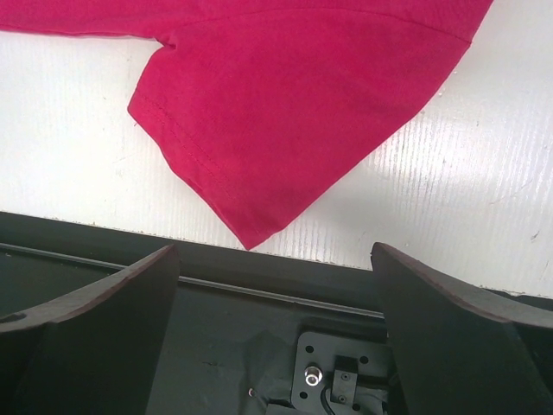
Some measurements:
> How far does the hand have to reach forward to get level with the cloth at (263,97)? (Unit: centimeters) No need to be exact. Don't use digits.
thirteen centimetres
